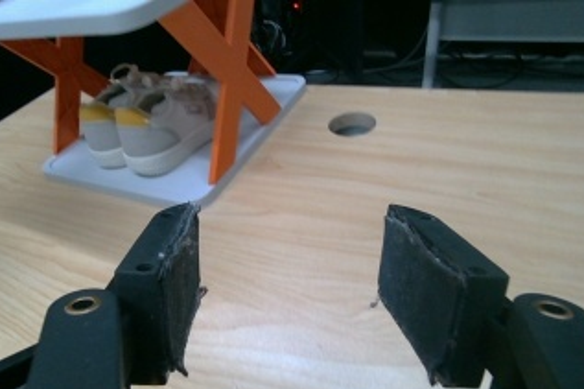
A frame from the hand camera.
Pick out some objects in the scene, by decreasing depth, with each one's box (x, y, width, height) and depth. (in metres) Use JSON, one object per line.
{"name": "beige shoe", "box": [79, 65, 90, 103], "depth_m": 0.425}
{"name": "beige shoe", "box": [114, 77, 102, 98], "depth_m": 0.387}

